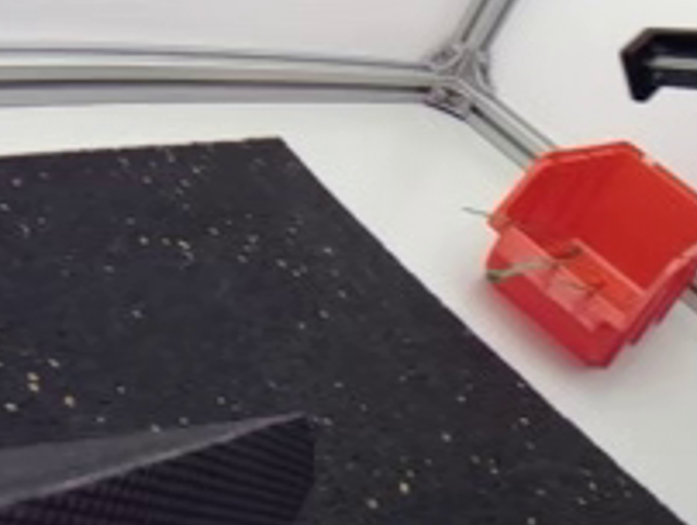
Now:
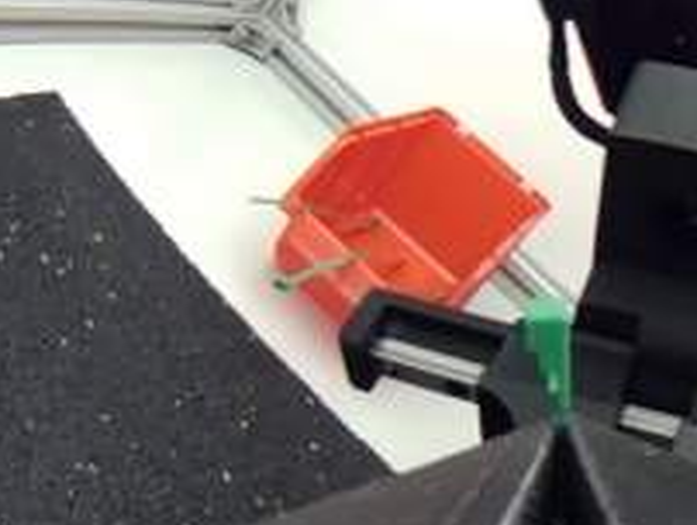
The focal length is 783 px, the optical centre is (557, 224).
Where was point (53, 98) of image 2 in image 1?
[278, 142]
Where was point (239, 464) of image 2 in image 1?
[458, 428]
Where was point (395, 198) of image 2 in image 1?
[591, 227]
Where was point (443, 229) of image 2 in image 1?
[635, 252]
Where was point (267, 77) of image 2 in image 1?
[467, 132]
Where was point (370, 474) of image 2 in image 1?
[574, 445]
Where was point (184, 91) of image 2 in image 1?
[393, 141]
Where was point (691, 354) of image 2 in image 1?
moved
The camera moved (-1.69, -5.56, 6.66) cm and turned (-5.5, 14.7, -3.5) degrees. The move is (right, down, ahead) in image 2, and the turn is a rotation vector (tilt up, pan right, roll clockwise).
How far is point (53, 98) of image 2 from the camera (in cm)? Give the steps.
Same point in image 1: (278, 142)
Lens distortion: too large to triangulate
Depth by eye ≈ 49.0 cm
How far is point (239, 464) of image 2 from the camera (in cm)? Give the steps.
Same point in image 1: (458, 428)
Lens distortion: too large to triangulate
Depth by eye ≈ 39.0 cm
